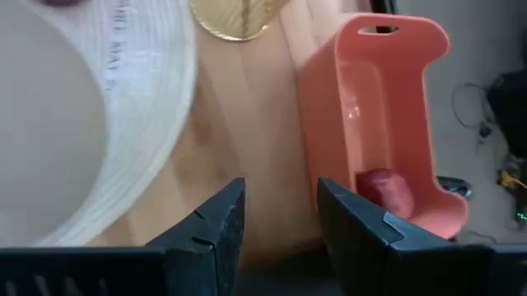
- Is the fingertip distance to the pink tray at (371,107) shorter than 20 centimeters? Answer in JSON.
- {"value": false}
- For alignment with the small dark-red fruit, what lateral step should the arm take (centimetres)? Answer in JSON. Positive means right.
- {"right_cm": 10.4}
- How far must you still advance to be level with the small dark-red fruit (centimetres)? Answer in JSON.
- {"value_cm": 12.7}
